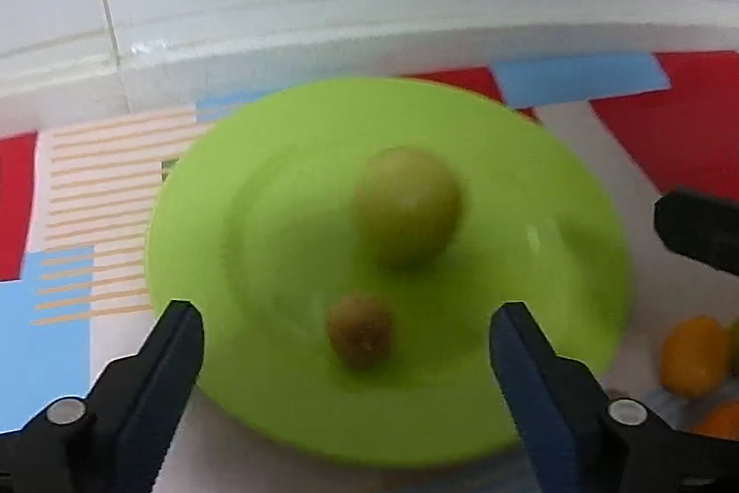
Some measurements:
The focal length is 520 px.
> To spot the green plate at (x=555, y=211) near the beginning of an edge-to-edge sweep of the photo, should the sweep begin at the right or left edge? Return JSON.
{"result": "right"}
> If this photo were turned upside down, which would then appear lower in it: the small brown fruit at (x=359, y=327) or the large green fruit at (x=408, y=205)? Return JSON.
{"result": "the large green fruit"}
